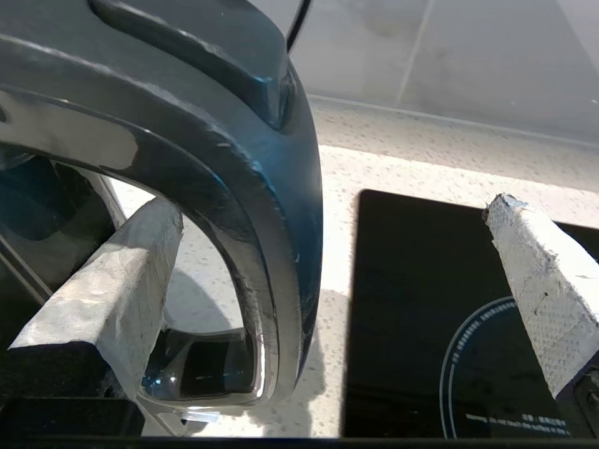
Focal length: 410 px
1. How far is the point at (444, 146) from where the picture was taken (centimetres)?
Around 39.8 cm.
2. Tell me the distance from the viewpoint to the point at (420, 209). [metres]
Around 0.385 m.
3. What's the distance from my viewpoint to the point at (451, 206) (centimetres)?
Around 39.0 cm.
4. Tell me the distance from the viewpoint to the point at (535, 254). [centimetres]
Around 10.4 cm.
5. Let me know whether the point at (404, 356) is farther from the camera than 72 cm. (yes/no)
No.
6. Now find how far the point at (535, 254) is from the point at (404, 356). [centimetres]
Around 22.2 cm.
